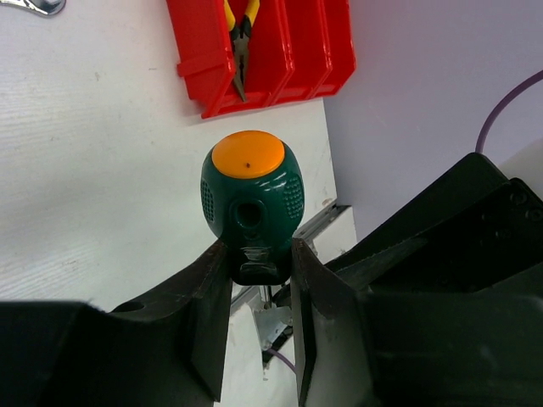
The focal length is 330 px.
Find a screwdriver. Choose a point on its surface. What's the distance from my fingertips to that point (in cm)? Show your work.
Where the fingertips would meet: pixel (260, 244), depth ≈ 14.9 cm
Screwdriver: pixel (252, 199), depth ≈ 9.1 cm
Ahead = object depth - fingertip depth = 9.1 - 14.9 = -5.8 cm
Right of the fingertips ≈ 0.0 cm
Down from the fingertips ≈ -1.9 cm
Straight-line distance = sqrt(ahead^2 + right^2 + down^2) = sqrt((-5.8)^2 + 0.0^2 + (-1.9)^2) = 6.1 cm
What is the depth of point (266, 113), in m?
0.507
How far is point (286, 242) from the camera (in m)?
0.104
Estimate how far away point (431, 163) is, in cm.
64.1
